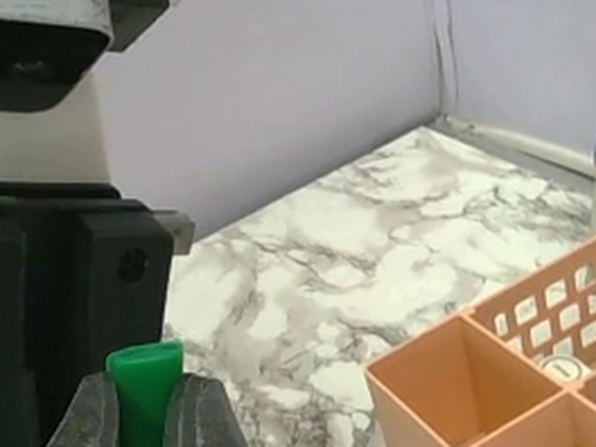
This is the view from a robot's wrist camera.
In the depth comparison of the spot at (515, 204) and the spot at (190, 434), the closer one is the spot at (190, 434).
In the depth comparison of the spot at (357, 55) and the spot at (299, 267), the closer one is the spot at (299, 267).
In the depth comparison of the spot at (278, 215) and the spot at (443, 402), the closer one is the spot at (443, 402).
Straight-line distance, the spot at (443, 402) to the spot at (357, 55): 44.3 cm.
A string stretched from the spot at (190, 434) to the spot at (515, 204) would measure 64.5 cm.
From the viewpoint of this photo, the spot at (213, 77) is 79.9 cm away.
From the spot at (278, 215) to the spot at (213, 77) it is 13.6 cm.
